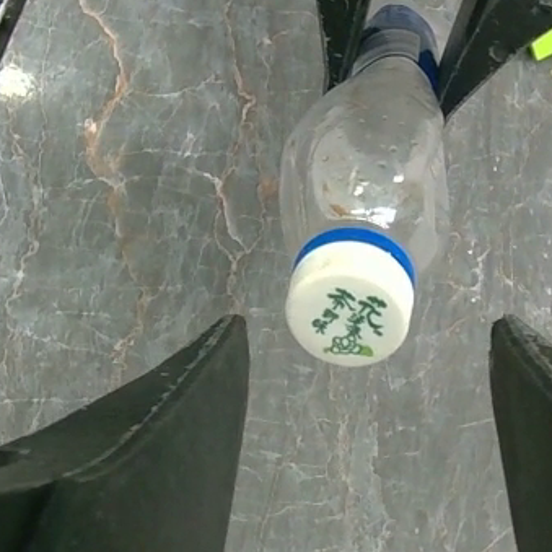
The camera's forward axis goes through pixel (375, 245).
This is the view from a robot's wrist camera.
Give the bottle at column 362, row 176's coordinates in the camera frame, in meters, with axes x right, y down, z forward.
[-0.004, -0.018, 0.190]

